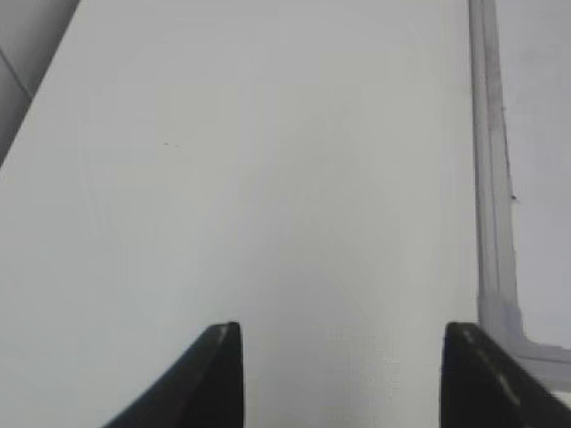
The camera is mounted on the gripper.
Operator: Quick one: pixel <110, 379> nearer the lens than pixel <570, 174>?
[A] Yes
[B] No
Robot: [A] Yes
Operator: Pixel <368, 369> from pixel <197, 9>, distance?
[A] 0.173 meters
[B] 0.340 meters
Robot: [B] 0.340 meters
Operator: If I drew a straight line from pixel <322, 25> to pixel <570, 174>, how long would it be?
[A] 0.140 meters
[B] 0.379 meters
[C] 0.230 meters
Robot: [C] 0.230 meters
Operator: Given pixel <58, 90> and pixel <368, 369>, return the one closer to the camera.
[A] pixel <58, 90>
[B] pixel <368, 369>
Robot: [B] pixel <368, 369>
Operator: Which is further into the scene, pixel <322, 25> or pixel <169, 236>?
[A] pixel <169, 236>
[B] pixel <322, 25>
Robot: [B] pixel <322, 25>
